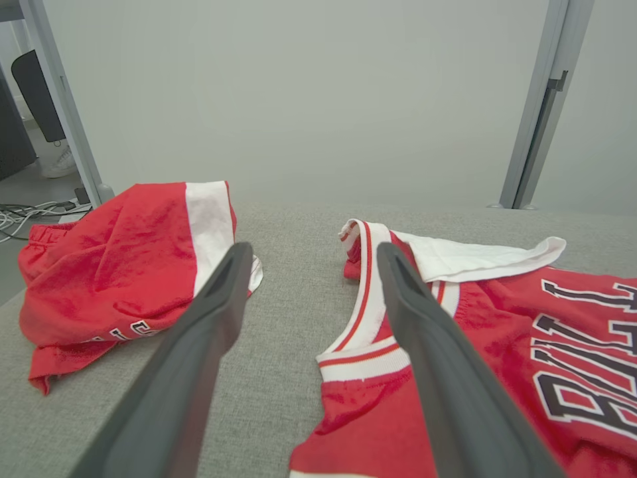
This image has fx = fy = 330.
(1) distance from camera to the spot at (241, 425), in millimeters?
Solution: About 184 mm
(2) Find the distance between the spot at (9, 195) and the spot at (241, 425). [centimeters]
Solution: About 181.0 cm
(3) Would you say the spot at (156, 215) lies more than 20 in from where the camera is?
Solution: Nope
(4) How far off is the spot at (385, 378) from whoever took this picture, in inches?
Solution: About 7.3 in
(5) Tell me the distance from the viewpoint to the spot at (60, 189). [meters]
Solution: About 1.413 m
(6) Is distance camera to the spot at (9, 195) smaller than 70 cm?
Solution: Nope
